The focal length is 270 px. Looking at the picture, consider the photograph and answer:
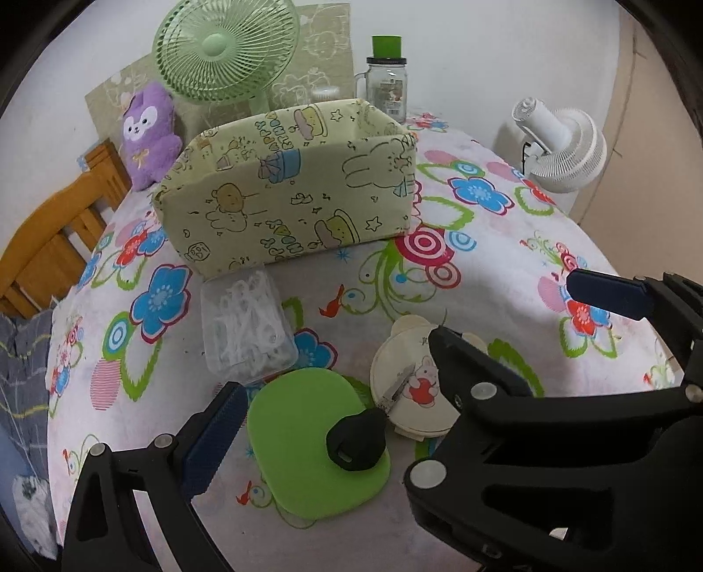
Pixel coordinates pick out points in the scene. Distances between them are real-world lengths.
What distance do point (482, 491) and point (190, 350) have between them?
0.696 ft

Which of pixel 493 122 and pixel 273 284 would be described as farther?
pixel 493 122

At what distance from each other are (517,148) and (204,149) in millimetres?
912

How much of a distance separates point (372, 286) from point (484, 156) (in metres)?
0.327

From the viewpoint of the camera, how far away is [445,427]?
13.9 centimetres

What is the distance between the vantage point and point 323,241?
21.6 cm

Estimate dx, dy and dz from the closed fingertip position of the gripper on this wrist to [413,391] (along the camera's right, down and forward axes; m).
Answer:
(0.035, 0.015, 0.022)

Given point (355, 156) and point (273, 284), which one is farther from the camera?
point (273, 284)

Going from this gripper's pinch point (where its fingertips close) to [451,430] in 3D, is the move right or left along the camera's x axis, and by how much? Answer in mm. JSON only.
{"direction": "right", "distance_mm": 24}

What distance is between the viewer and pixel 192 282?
22.5cm

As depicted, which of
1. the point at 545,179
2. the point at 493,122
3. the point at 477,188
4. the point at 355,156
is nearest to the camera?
the point at 355,156

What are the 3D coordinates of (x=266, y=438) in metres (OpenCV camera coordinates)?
(-0.052, 0.078, 0.142)

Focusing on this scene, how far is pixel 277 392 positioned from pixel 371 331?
75mm

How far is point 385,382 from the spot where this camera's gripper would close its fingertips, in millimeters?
34

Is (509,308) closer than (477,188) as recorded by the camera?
Yes

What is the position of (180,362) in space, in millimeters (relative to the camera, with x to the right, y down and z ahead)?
(-138, 44, 179)

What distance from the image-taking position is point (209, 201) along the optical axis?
153mm

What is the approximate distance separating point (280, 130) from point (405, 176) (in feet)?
0.561

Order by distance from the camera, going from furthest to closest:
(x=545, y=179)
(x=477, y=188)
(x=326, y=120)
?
(x=545, y=179) > (x=477, y=188) > (x=326, y=120)

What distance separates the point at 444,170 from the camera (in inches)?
12.32

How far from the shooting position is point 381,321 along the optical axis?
0.191 meters

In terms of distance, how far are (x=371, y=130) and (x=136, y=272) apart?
0.306 metres

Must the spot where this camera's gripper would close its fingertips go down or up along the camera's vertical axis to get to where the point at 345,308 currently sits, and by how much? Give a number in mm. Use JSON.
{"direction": "up", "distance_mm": 34}

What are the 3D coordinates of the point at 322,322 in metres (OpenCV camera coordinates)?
(-0.023, 0.010, 0.193)

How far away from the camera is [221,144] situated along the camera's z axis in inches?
9.45

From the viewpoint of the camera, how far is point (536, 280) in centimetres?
20.5

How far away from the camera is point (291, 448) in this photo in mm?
138
